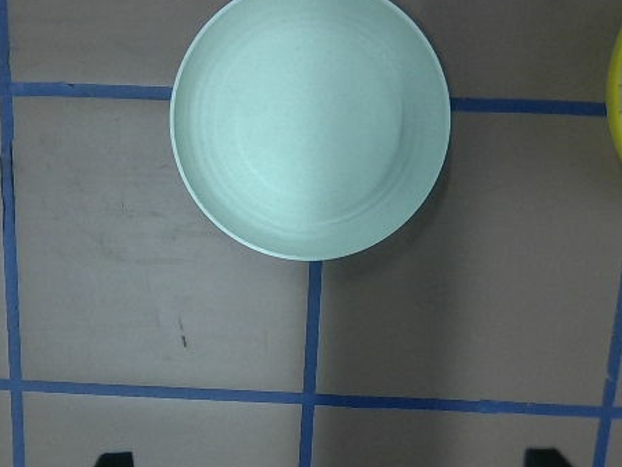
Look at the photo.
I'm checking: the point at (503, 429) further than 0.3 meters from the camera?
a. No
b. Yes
b
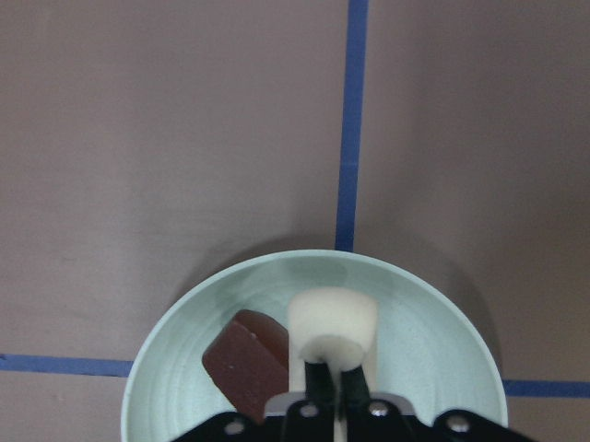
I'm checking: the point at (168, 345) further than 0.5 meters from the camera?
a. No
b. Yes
a
